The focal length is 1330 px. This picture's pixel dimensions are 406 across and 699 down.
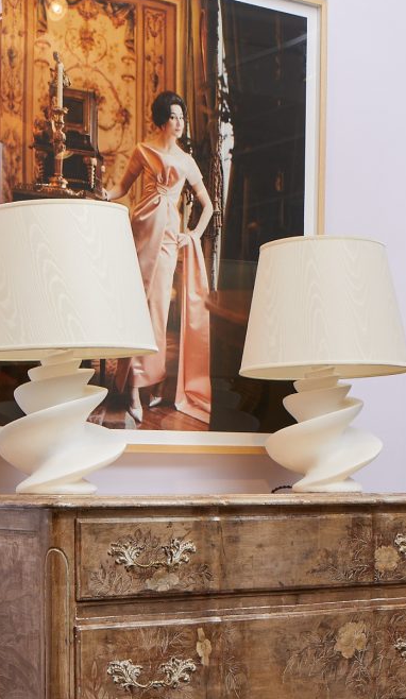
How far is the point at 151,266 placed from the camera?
3.25 m

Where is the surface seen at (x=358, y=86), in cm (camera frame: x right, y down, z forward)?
(43, -72, 376)

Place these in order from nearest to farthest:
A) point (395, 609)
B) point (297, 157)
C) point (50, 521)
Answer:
1. point (50, 521)
2. point (395, 609)
3. point (297, 157)

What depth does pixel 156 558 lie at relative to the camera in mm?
2547

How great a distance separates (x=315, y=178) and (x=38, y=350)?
3.67 feet

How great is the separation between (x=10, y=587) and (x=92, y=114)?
3.88 feet

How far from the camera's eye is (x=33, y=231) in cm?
269

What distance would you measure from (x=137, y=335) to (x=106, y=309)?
0.09 meters

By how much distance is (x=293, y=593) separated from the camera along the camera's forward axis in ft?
8.96

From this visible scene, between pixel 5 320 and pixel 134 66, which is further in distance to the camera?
pixel 134 66

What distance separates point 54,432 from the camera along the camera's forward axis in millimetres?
2733

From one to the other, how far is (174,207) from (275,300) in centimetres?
41

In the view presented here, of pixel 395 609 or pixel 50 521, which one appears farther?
pixel 395 609

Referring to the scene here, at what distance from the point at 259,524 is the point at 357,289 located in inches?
24.8

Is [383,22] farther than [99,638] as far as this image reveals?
Yes

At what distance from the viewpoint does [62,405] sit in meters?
2.73

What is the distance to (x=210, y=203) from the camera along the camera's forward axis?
11.0 ft

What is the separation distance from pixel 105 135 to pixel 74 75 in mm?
149

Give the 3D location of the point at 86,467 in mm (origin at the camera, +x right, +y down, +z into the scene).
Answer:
(-239, 244, 2735)

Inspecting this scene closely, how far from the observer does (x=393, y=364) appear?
303cm

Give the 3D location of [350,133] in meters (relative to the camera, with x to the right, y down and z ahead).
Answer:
(0.41, -0.59, 3.73)

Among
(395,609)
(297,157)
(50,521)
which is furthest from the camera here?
(297,157)

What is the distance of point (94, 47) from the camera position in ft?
10.5
